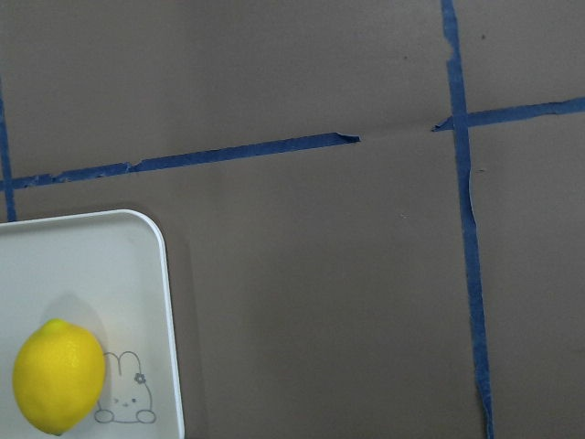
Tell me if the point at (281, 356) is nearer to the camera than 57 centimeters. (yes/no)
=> Yes.
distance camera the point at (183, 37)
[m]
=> About 0.352 meters.
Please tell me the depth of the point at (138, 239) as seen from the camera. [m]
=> About 0.364 meters.
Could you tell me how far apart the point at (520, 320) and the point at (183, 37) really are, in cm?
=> About 34.4 centimeters.
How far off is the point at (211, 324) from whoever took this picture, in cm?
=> About 35.5 centimeters.
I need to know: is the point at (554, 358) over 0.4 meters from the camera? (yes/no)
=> No.
